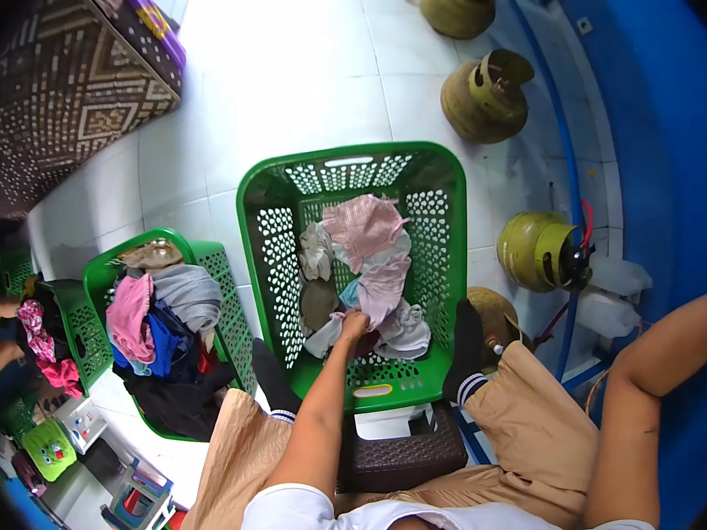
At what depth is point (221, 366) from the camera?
534 mm

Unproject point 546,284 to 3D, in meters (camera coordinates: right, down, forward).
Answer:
(0.537, 0.054, 0.622)

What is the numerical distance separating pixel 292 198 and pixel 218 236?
27.9 centimetres

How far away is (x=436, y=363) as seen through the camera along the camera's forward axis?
626mm

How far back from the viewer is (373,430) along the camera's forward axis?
865 millimetres

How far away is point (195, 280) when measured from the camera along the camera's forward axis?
46.4cm

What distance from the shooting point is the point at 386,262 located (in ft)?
2.516

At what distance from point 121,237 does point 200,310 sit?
2.444 feet

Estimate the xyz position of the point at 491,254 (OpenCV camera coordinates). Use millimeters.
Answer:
(454, -35, 817)

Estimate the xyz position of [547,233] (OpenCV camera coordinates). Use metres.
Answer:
(0.519, -0.085, 0.594)

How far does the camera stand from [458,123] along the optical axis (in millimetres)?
628

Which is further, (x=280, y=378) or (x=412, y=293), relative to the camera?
(x=412, y=293)

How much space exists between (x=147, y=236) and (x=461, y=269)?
66.4 cm

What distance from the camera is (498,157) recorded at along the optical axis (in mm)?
755

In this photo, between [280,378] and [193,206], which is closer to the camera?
[280,378]

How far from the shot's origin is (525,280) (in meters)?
0.655

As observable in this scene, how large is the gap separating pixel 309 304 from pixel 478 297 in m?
0.452

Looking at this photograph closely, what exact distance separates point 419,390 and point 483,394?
0.597 ft

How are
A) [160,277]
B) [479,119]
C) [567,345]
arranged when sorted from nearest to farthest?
[160,277], [479,119], [567,345]

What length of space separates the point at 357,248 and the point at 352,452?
1.708ft

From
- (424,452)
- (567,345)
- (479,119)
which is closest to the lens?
(424,452)

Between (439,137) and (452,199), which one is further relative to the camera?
(439,137)

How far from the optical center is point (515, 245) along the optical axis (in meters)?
0.666
